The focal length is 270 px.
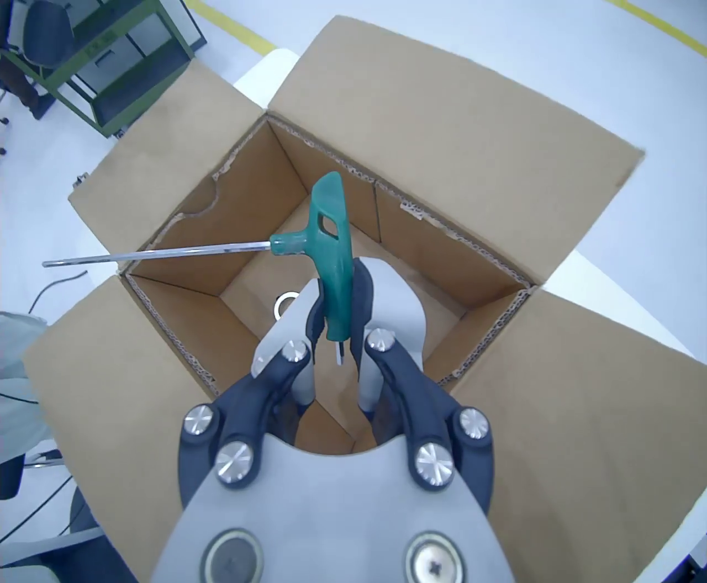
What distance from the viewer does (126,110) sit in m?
1.223

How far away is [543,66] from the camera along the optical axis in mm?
1038

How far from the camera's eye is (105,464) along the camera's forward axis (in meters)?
0.193

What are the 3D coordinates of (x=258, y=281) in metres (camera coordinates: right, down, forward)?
(-0.131, 0.006, 0.399)

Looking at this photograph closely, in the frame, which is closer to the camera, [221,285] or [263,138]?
[263,138]

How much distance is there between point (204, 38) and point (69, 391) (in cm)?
190.3

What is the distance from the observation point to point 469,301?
0.986 feet

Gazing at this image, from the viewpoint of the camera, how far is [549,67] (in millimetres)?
1032

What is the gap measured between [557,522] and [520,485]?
2.2 cm

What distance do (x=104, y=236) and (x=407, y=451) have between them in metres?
0.356

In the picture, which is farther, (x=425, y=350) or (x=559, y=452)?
(x=425, y=350)

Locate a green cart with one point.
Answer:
(109, 50)

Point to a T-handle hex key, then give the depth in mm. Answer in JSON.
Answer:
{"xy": [331, 238], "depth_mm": 118}

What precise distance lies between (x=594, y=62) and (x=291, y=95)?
1.567 meters

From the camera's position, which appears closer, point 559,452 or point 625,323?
point 559,452

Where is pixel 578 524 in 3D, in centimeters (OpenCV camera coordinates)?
(11.5, 12.1, 10.9)

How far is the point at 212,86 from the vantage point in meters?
0.280

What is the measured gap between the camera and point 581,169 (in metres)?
0.175

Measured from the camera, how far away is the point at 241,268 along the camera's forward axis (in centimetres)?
40.5
